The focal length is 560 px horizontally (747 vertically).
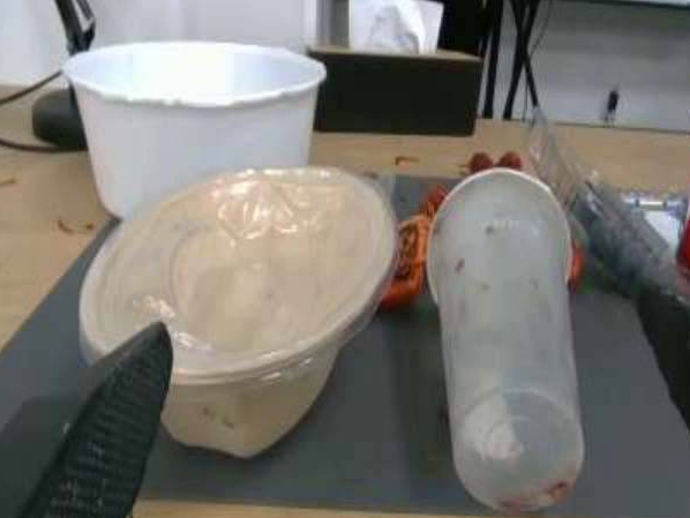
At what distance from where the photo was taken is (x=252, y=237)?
358 mm

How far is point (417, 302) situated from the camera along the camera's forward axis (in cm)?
39.8

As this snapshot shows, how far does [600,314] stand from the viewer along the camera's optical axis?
40.0 centimetres

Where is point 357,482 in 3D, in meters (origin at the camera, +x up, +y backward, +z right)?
(-0.079, -0.263, 0.006)

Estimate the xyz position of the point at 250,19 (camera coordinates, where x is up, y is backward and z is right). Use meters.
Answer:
(0.243, -0.765, -0.127)

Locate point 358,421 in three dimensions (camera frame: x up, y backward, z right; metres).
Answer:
(-0.065, -0.297, 0.007)

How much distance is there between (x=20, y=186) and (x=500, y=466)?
49.3cm

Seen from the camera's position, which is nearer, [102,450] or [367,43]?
[102,450]

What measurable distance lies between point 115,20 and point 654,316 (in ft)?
2.701

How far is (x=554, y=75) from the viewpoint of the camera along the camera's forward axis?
277.3 centimetres

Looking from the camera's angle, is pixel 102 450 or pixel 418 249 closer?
pixel 102 450

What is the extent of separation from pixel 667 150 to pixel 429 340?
1.923 feet

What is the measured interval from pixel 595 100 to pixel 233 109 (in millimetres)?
2795

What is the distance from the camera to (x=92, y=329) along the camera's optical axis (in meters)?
0.228

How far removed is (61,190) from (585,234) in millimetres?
463

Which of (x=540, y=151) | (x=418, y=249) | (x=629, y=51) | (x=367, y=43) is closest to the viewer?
(x=418, y=249)

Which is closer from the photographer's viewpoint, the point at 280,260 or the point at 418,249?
the point at 280,260

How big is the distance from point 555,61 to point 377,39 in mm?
2289

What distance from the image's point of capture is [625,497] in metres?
0.263

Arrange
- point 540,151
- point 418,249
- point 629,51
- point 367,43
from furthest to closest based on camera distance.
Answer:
point 629,51 > point 367,43 > point 540,151 > point 418,249

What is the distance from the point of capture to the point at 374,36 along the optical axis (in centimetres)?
75.0

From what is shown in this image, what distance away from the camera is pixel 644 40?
2701 mm

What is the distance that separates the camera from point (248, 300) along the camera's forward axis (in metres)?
0.319
